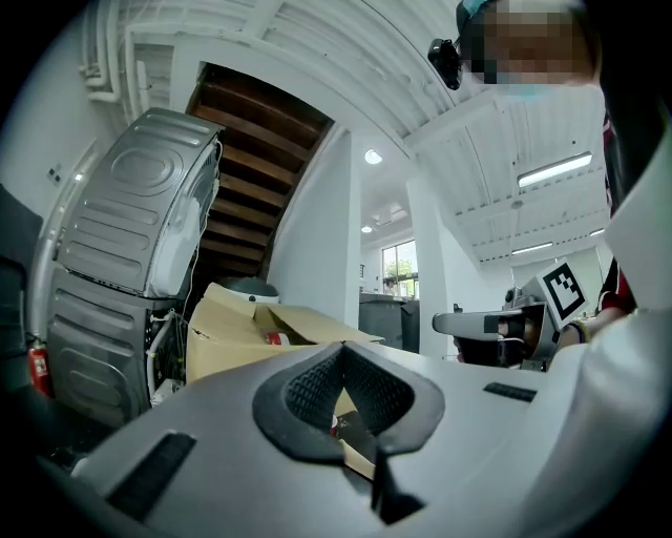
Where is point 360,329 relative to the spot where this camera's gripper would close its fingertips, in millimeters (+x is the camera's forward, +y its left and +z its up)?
(872, -144, -357)

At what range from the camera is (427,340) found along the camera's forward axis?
1125mm

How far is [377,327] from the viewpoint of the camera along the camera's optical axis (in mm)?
990

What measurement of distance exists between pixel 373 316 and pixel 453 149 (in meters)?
2.026

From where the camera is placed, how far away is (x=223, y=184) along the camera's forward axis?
1.220 m

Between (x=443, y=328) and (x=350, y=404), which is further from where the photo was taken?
(x=350, y=404)

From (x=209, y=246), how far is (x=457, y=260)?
18.940ft

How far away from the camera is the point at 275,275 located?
184.7cm

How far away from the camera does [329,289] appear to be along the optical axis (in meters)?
0.895

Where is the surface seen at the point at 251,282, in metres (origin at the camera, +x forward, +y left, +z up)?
(1.125, 0.658, -0.121)

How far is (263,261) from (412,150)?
7.115ft

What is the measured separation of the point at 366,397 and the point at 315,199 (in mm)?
1476

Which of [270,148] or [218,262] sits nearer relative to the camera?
[270,148]

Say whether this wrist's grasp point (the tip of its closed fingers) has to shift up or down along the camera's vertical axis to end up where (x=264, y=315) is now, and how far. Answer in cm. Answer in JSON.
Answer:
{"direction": "down", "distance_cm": 20.7}

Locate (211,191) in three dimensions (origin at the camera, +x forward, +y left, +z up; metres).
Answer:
(0.786, 0.789, 0.469)

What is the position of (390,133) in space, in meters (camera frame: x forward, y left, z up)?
(1.125, -0.468, 1.177)

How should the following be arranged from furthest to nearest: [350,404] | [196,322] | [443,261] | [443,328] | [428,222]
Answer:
1. [428,222]
2. [443,261]
3. [350,404]
4. [196,322]
5. [443,328]

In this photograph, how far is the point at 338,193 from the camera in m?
1.051

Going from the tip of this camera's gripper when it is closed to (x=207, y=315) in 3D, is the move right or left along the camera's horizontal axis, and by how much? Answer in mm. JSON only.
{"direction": "left", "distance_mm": 406}

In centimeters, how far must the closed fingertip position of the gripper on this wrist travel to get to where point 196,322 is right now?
40.1

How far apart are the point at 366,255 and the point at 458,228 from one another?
101.58 inches

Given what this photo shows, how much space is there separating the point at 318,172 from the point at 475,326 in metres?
1.740

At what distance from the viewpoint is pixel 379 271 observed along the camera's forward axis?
4.701 m

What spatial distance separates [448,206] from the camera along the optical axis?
228.0cm

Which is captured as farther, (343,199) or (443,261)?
(443,261)

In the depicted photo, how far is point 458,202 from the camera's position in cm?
216.9

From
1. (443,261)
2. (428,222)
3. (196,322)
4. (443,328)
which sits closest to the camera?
(443,328)
